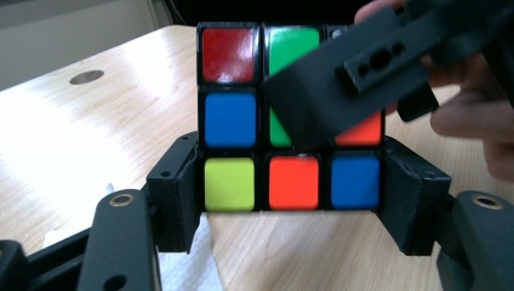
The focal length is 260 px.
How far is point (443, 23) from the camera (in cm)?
6.2
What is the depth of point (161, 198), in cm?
7.1
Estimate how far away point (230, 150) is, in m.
0.078
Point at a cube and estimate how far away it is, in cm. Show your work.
Position in the image: (232, 115)
Opposite edges: (230, 92), (230, 147)
Span in pixels = 147 - 92 = 55 px
Actual span: about 1.6 cm
Depth = focal length * actual span / span in pixels = 260 * 1.6 / 55 = 7.6 cm
